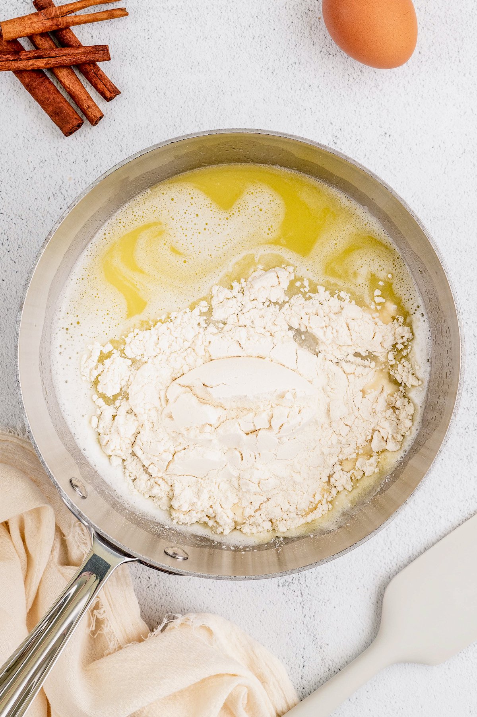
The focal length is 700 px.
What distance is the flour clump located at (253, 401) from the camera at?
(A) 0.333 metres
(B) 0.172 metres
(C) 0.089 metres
A

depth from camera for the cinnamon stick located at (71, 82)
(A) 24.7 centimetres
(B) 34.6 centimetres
B

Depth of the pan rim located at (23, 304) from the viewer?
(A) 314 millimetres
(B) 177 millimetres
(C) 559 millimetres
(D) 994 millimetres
A

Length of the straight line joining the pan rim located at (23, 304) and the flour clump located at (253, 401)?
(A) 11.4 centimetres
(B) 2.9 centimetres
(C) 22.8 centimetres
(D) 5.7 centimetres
A

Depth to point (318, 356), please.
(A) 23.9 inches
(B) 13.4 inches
B

